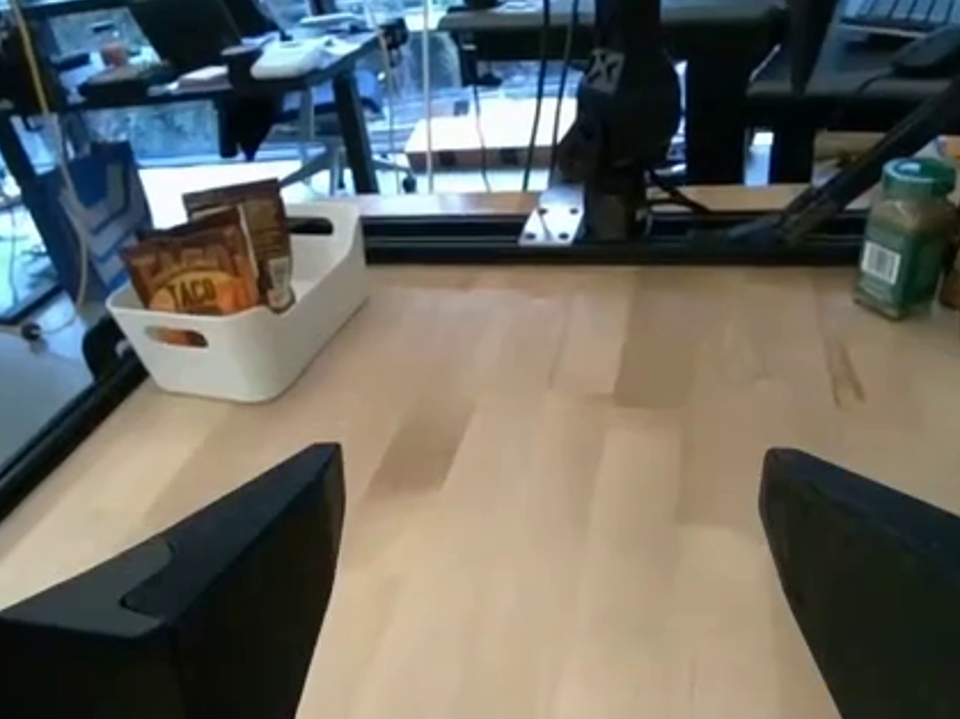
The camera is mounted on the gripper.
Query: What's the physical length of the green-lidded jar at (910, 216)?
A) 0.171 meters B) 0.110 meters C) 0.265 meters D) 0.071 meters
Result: B
